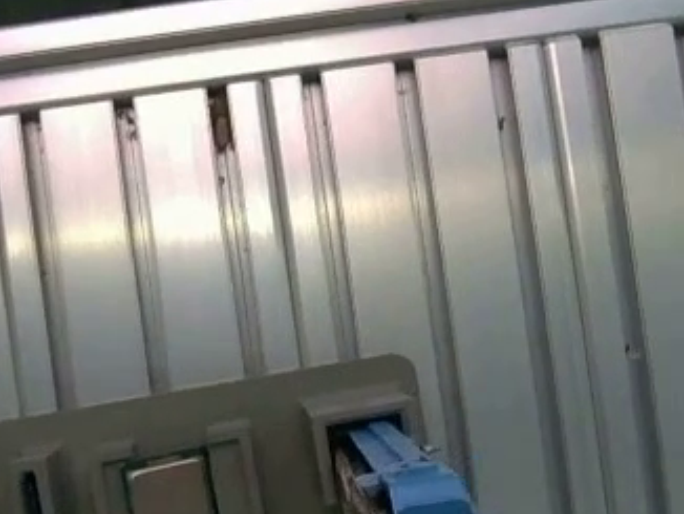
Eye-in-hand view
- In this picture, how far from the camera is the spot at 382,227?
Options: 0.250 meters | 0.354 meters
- 0.354 meters
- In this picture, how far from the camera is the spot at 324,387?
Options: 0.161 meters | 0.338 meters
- 0.338 meters
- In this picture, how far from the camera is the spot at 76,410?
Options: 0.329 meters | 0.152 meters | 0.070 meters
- 0.329 meters
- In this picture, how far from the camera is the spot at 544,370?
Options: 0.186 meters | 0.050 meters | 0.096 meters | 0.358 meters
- 0.358 meters
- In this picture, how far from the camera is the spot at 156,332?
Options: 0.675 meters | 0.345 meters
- 0.345 meters
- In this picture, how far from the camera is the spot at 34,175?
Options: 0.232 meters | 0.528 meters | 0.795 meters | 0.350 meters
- 0.350 meters
